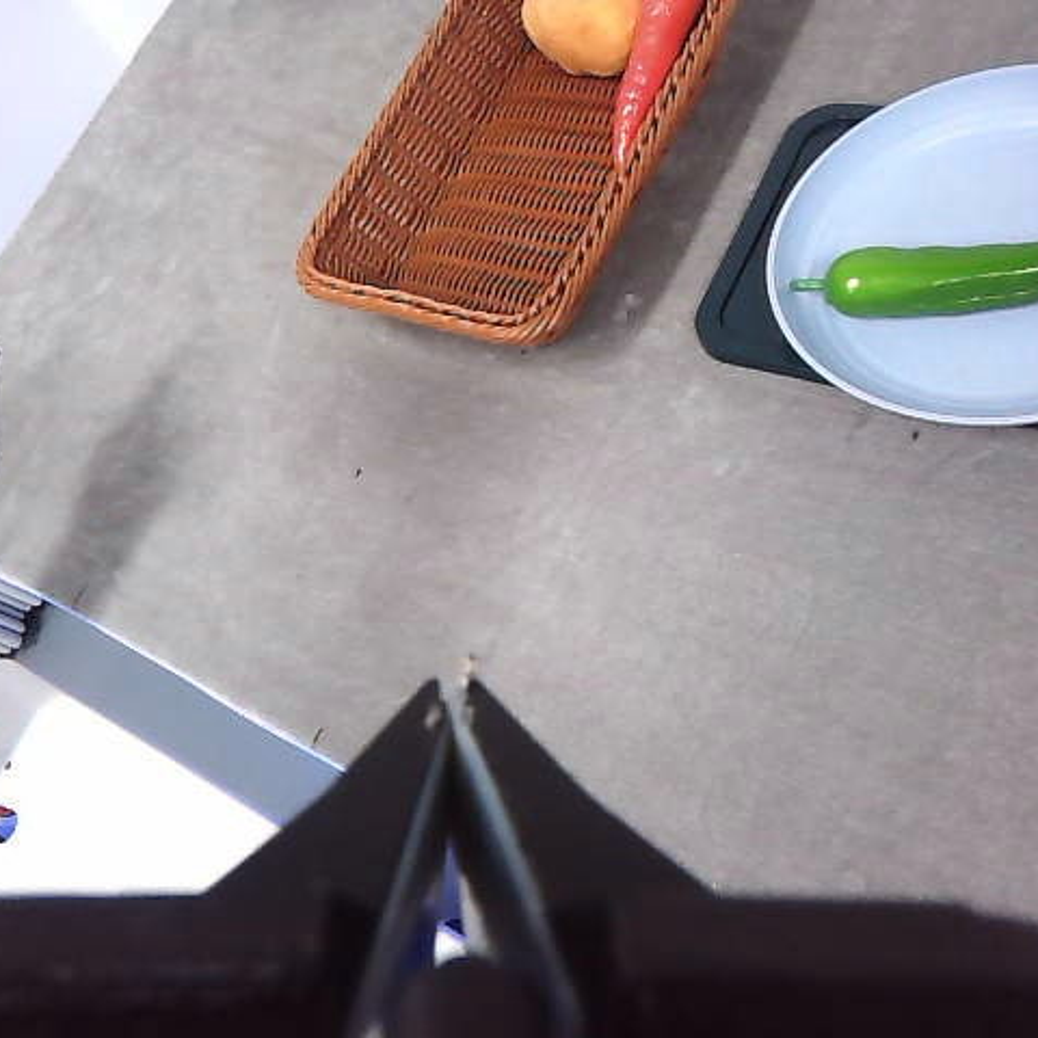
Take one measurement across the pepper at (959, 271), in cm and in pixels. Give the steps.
True span ≈ 2.9 cm
Edges: (957, 246), (963, 313)
Apparent span = √((963 - 957)² + (313 - 246)²) = 67 px
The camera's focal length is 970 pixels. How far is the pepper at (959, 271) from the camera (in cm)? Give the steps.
Distance from the camera = focal length · true span / apparent span = 970 · 2.9 / 67 = 42.0 cm
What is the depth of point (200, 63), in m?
0.846
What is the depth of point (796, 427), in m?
0.469
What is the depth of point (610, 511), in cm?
49.3
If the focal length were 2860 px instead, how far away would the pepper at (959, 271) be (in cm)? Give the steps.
Distance from the camera = focal length · true span / apparent span = 2860 · 2.9 / 67 = 123.8 cm
